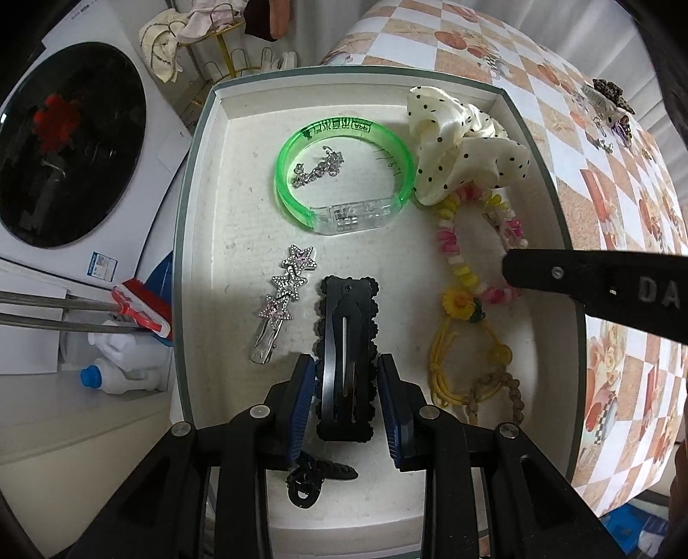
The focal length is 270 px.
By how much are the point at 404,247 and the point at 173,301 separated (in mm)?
117

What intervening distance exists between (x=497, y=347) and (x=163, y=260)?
867 millimetres

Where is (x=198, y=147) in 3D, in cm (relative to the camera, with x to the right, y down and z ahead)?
(-8.3, -8.1, 11.4)

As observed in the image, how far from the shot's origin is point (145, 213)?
629 mm

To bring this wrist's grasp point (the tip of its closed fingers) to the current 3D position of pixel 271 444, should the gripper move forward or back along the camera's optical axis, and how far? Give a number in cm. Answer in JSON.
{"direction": "back", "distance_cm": 6.4}

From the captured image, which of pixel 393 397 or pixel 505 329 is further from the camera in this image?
pixel 505 329

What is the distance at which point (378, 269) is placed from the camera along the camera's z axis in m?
0.14

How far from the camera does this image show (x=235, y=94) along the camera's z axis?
5.02 inches

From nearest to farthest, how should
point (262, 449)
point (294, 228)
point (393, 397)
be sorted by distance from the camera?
point (262, 449), point (393, 397), point (294, 228)

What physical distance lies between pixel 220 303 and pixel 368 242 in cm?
8.6

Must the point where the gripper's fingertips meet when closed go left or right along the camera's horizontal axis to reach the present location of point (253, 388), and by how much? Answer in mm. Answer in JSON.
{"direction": "left", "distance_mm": 48}

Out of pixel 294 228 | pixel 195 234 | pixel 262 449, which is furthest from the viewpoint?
pixel 294 228

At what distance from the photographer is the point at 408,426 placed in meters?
0.07

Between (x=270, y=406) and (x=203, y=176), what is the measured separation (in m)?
0.12

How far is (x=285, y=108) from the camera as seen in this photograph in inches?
5.93

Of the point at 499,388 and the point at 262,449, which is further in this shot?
the point at 499,388

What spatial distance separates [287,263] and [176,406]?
0.11 meters

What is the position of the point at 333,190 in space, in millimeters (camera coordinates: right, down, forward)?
(-7, -58, 141)

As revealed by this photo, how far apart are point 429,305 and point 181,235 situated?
5.08 inches

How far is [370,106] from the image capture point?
15.6 centimetres

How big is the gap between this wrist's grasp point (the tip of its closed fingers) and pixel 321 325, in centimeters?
2.3

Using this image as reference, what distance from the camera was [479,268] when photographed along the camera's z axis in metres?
0.14

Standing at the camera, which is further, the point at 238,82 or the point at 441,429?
the point at 238,82

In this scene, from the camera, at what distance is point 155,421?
49.7 centimetres

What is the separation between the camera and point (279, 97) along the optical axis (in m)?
0.14

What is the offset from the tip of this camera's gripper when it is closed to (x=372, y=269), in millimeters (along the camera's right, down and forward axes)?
(13, -47, 5)

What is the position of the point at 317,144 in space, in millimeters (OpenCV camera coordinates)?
(-18, -91, 143)
